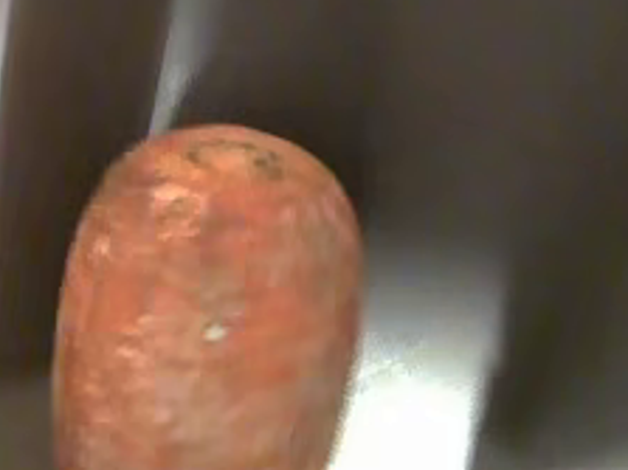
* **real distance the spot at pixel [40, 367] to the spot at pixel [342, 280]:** 4.2 centimeters
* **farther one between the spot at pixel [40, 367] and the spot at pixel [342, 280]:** The spot at pixel [40, 367]
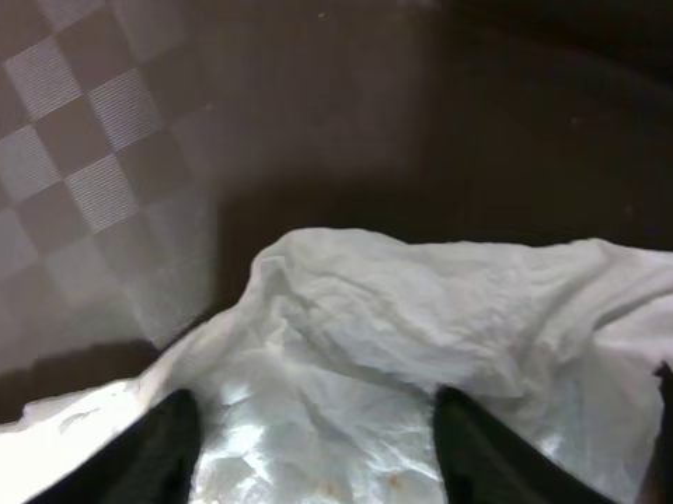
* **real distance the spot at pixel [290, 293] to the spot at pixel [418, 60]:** 4.9 centimeters
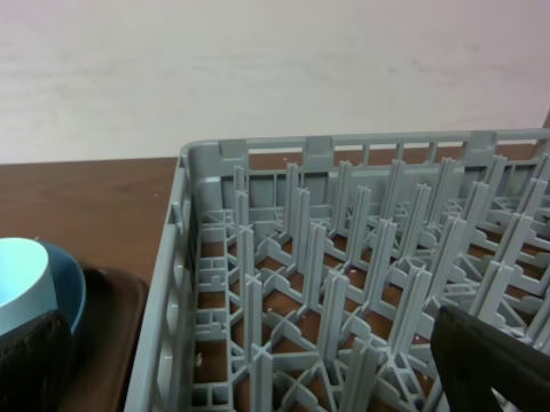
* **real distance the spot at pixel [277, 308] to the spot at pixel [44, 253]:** 18.4 centimeters
